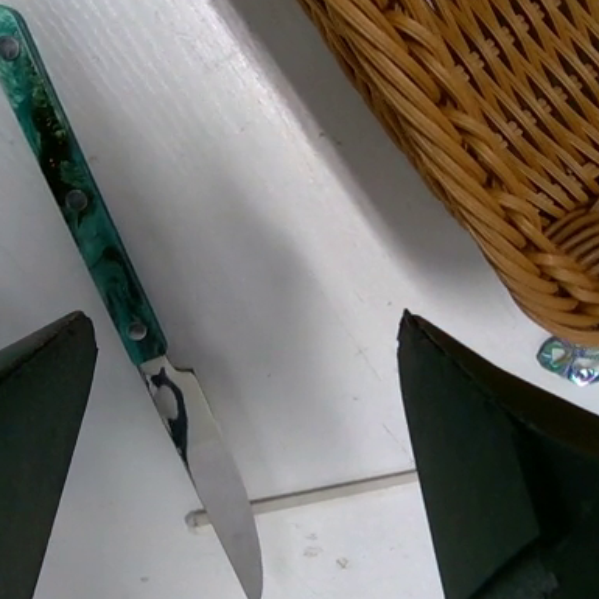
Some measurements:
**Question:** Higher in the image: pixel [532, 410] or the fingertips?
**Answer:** The fingertips.

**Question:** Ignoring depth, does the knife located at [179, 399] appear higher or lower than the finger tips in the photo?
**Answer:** Lower.

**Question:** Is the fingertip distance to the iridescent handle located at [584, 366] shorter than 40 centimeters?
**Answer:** Yes.

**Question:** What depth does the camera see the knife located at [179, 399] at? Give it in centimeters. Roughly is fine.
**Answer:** 21 centimeters.

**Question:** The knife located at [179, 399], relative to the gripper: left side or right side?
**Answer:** Left.

